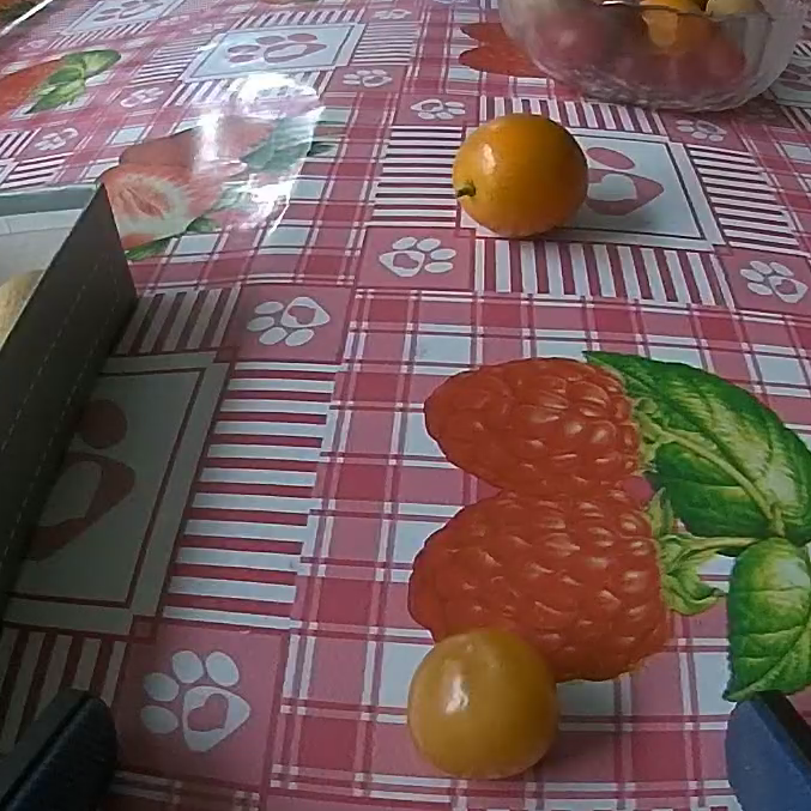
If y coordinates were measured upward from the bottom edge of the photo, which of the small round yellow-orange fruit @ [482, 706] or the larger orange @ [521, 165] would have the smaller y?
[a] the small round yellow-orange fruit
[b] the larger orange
[a]
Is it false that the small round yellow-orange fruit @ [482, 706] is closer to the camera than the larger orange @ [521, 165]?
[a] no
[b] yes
[a]
